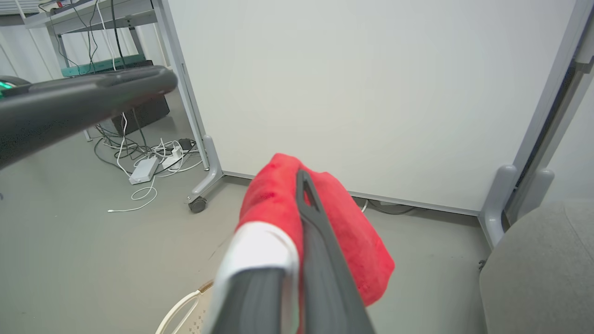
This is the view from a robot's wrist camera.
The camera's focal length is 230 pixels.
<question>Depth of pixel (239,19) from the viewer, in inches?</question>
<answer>24.2 inches</answer>
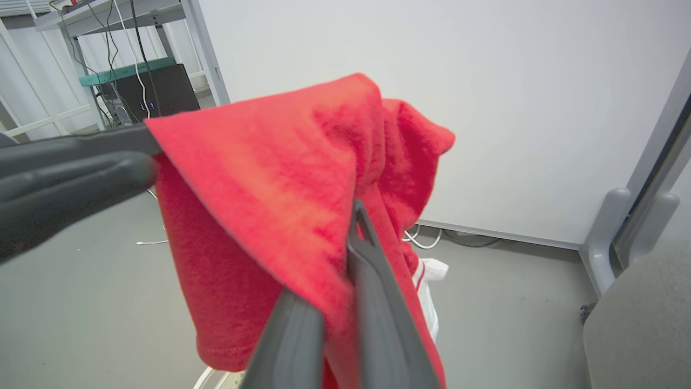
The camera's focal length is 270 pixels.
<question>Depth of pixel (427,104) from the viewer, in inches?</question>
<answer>22.2 inches</answer>
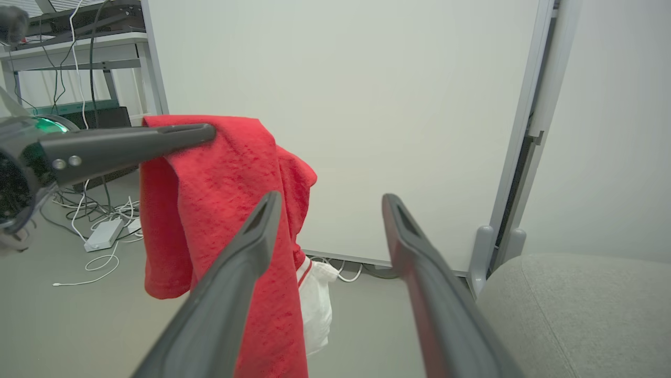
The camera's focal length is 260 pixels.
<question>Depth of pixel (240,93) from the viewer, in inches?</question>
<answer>28.1 inches</answer>
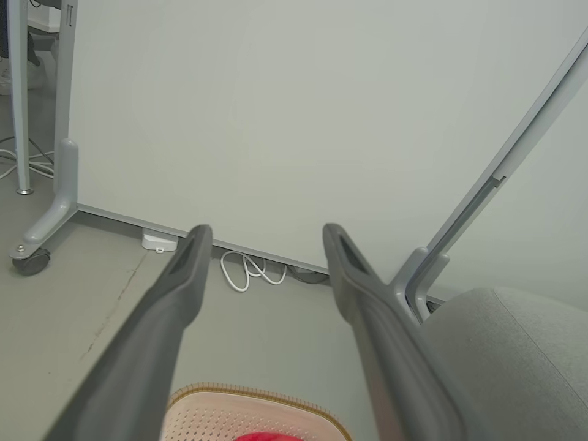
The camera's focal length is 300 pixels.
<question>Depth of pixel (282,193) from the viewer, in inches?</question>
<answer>29.6 inches</answer>
